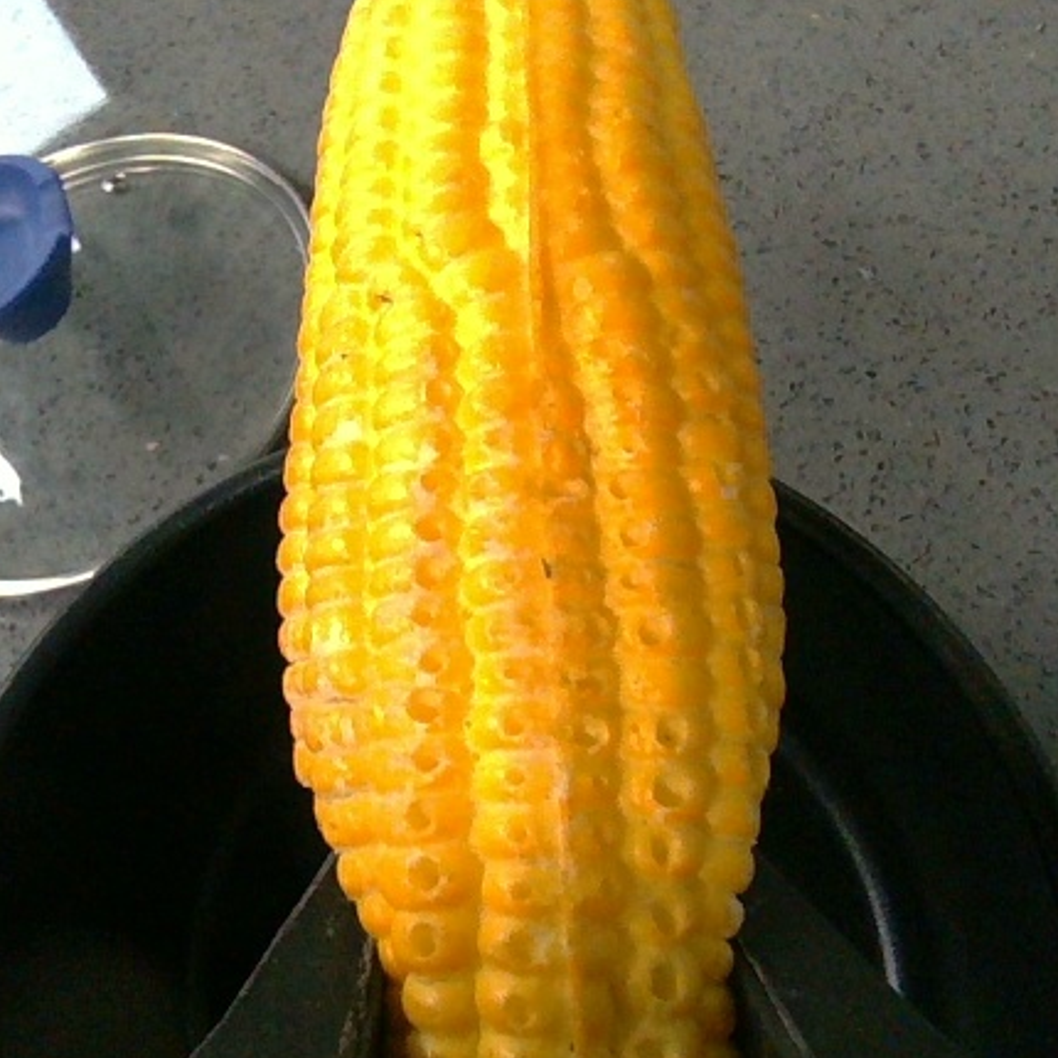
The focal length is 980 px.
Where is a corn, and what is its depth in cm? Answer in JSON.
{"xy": [535, 621], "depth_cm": 7.3}
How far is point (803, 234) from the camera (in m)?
0.271
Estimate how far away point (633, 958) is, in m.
0.071
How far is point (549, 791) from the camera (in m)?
0.070
